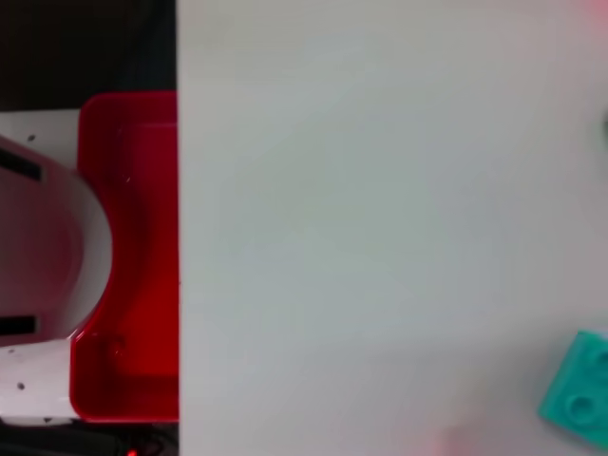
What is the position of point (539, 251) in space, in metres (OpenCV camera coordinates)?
(0.079, 0.007, 0.199)

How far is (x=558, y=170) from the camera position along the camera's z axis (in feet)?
0.660

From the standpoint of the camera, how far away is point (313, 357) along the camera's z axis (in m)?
0.203

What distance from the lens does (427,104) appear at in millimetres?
208

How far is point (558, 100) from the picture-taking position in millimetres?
203

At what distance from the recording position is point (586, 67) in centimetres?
20.3

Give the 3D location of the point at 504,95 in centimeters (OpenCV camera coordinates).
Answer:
(6.9, -4.8, 20.5)

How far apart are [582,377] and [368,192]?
0.302ft

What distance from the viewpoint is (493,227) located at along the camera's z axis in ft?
0.661

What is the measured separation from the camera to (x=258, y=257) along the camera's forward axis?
20.8 centimetres

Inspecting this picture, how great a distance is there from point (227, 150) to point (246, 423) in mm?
98

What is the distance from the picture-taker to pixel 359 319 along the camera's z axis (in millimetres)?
203

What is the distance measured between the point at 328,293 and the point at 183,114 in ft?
0.281

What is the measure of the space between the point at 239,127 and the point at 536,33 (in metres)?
0.111

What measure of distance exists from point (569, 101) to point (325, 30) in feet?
0.296

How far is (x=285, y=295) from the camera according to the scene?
206mm

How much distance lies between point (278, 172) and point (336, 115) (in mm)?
30

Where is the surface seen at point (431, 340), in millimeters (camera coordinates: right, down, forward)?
(42, 38, 200)
